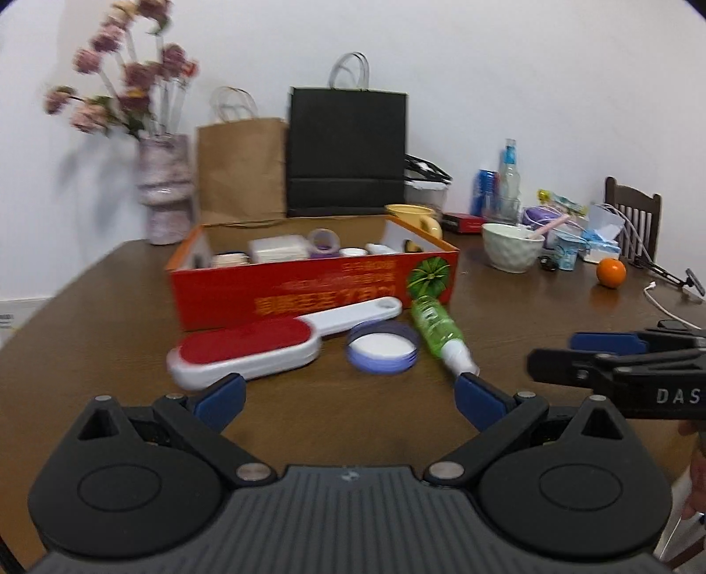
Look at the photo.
Q: Roughly how far is the black bag at (347, 150) from the purple-rimmed lid at (383, 347) in the actual scene (inches)?
A: 19.2 inches.
Q: Find which of the purple-rimmed lid at (383, 347) and the black bag at (347, 150) lies farther from the camera.
A: The black bag.
Q: Tell me: the red cardboard box at (309, 292) or the brown paper bag at (243, 168), which is nearer the camera?
A: The red cardboard box.
Q: does the spot at (398, 281) sit further than 20 inches away from the lens
Return a boolean.
A: False
Q: How far away does the white cap at (458, 356) sit from the point where this was shot (inches)?
A: 10.4 inches.
Q: Would you say the spot at (233, 91) lies more than 20 inches from where the camera is? Return a boolean.
A: True
Q: How distant is the red cardboard box at (309, 292) from the brown paper bag at (243, 168) (inches)?
A: 17.8 inches.
